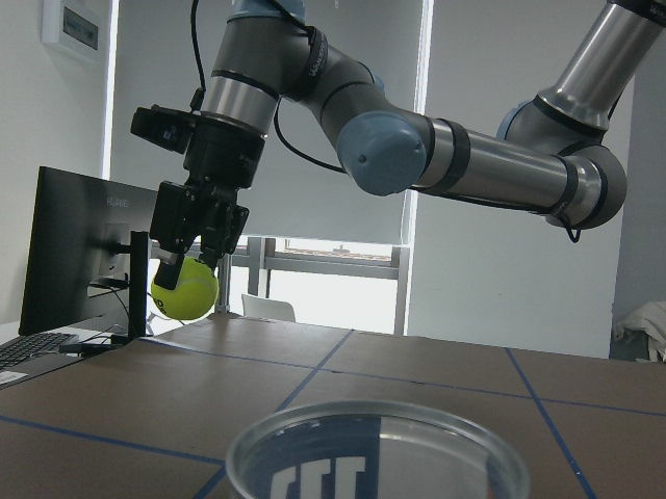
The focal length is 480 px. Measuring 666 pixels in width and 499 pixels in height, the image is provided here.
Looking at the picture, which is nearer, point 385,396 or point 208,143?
point 208,143

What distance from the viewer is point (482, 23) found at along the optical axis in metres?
2.42

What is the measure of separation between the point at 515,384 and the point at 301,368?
1.356ft

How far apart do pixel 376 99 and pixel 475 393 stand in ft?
1.93

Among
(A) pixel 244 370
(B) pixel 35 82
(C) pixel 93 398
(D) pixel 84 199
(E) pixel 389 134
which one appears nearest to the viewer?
(E) pixel 389 134

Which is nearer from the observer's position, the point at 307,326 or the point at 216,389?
the point at 216,389

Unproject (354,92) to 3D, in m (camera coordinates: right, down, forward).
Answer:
(0.021, -0.161, 0.487)

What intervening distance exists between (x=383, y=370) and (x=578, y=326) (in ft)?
6.15

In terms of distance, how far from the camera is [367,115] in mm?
464

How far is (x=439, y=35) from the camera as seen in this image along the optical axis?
2.46m

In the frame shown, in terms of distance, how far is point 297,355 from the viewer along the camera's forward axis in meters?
1.02

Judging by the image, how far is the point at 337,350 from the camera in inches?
42.15

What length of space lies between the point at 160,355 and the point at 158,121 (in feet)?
1.94

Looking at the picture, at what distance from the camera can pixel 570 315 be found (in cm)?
244.1

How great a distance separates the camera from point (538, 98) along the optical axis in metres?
0.67

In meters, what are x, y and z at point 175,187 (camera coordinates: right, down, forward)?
(-0.143, -0.058, 0.440)

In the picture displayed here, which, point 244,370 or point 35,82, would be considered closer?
point 244,370

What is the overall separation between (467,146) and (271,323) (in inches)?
35.38

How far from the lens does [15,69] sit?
218.3 cm

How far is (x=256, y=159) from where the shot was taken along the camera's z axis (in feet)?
1.60

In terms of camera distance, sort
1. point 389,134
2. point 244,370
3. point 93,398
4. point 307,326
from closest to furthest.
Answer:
point 389,134 < point 93,398 < point 244,370 < point 307,326

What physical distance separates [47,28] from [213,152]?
2.48m

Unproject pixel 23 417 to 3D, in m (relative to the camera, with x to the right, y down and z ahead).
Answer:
(-0.398, 0.214, 0.618)
